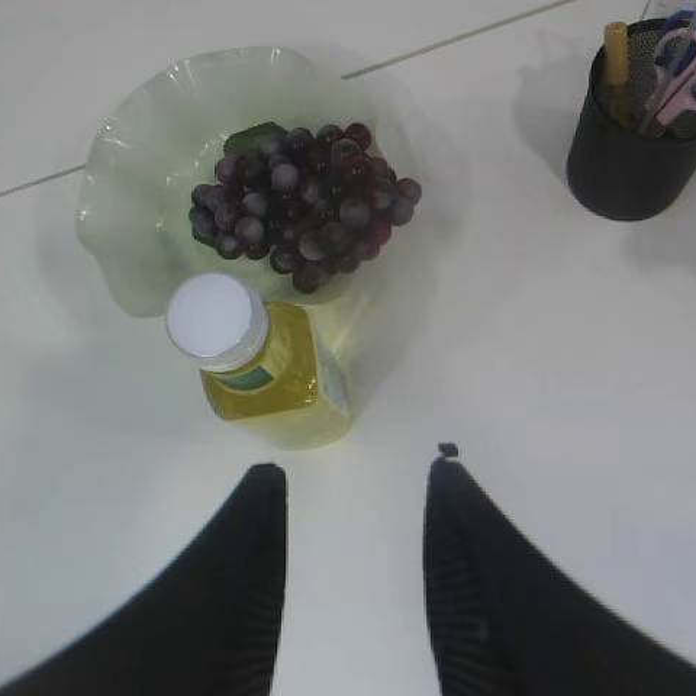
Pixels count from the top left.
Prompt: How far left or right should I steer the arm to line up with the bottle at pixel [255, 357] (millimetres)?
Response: Just about 42 mm left.

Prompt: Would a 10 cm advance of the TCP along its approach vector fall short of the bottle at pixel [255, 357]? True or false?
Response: true

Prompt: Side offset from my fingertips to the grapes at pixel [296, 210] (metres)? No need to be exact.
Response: Looks like 0.03 m left.

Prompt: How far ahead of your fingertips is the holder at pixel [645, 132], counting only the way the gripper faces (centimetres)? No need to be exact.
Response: Something like 35 cm.

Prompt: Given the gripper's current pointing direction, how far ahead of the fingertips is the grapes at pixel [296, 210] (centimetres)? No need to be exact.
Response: Close to 36 cm.

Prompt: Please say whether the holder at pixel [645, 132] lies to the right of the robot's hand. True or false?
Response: true

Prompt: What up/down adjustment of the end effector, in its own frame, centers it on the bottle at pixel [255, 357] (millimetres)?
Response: It's 51 mm down.

